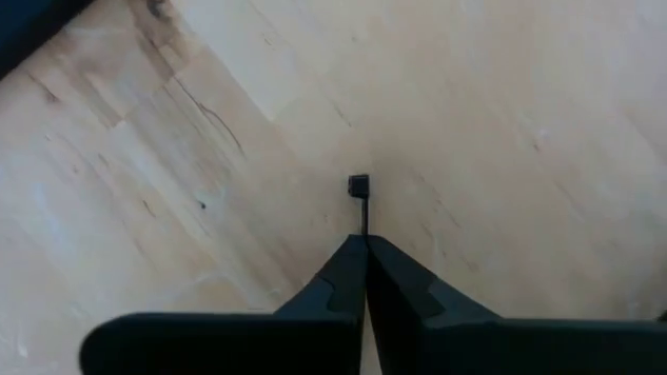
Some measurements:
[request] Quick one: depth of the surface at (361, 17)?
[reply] Roughly 9.7 centimeters.
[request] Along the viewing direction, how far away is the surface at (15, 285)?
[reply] 9.8 centimeters from the camera.
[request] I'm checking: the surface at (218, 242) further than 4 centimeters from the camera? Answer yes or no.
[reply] Yes
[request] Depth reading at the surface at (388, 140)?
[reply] 9.7 centimeters or so.
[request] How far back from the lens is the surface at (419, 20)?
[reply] It's roughly 9.7 centimeters from the lens.
